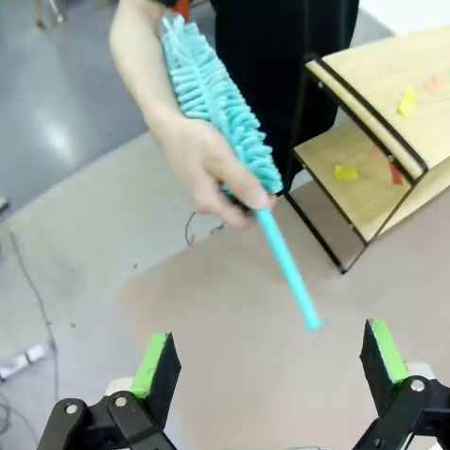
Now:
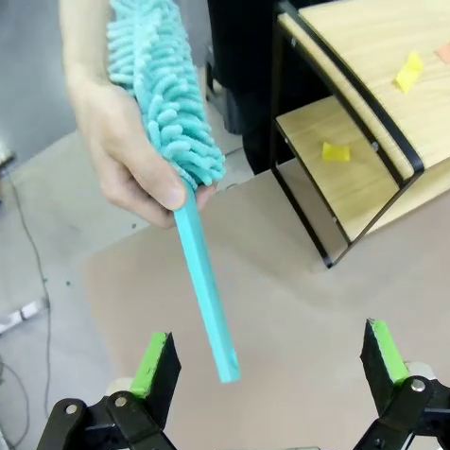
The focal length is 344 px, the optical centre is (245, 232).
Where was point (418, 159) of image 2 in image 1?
[423, 162]
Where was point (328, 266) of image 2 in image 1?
[342, 272]
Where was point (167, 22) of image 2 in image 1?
[224, 72]
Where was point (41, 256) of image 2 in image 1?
[43, 300]
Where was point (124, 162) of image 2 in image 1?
[220, 175]
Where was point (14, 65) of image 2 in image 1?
[4, 112]
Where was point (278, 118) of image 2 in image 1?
[295, 148]
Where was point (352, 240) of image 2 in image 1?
[367, 241]
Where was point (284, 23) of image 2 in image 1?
[311, 69]
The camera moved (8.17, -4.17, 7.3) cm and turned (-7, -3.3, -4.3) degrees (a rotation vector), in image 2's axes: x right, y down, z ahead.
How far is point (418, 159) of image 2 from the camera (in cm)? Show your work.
In image 1: (423, 162)
Lens distortion: too large to triangulate
Depth by eye ≈ 21.3 cm
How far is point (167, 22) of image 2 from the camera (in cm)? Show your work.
In image 1: (224, 72)
Lens distortion: too large to triangulate
Depth by eye ≈ 26.2 cm
